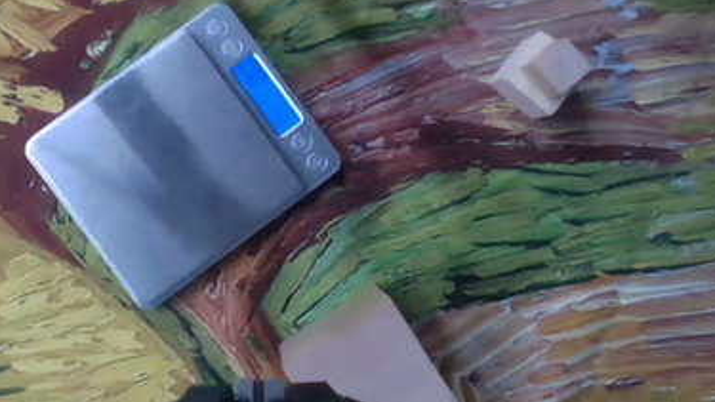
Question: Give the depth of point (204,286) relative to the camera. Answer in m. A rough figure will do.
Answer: 0.44 m.

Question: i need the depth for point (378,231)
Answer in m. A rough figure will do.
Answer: 0.44 m.

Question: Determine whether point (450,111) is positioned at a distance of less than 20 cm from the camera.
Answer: No.

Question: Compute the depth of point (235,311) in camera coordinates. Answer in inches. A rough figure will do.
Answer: 17 in.

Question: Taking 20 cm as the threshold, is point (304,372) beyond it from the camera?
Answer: Yes.

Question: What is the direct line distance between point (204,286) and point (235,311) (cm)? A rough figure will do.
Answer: 2 cm.

